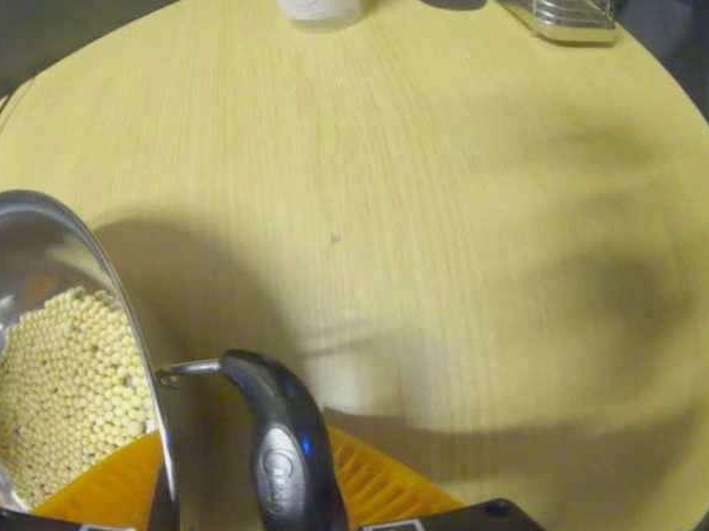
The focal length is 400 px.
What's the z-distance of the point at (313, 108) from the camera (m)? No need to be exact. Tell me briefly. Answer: The point at (313, 108) sits 0.21 meters from the camera.
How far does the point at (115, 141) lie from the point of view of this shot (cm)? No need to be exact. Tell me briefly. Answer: From the lens, the point at (115, 141) is about 23 centimeters away.
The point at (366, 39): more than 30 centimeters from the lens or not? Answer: No
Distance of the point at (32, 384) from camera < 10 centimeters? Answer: No
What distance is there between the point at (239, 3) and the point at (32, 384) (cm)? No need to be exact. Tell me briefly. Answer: distance from the point at (239, 3) to the point at (32, 384) is roughly 39 centimeters
